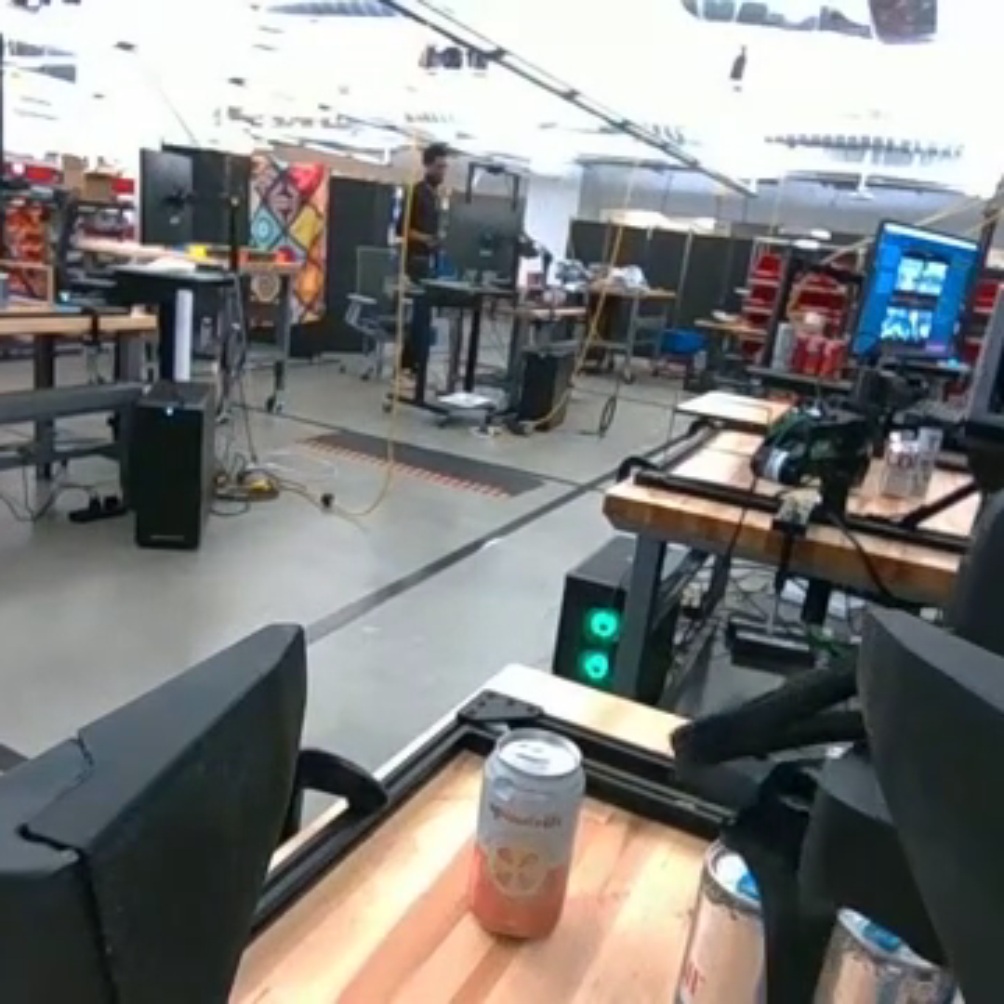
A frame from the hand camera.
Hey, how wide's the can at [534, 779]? I'd say 62 millimetres.
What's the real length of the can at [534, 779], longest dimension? My estimate is 134 millimetres.
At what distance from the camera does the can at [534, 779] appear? Around 559 millimetres.
